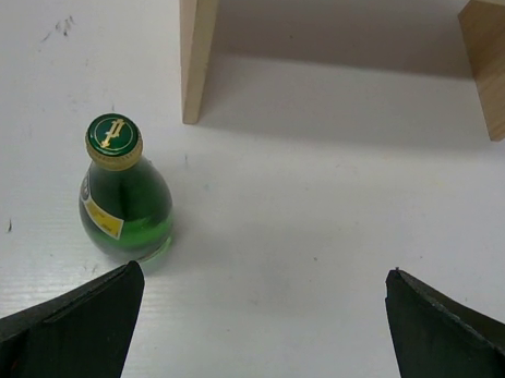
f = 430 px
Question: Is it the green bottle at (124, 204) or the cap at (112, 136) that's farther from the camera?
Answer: My answer is the green bottle.

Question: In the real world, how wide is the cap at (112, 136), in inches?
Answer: 1.0 in, roughly.

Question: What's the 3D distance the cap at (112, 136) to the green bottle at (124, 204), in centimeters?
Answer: My estimate is 6.0 cm.

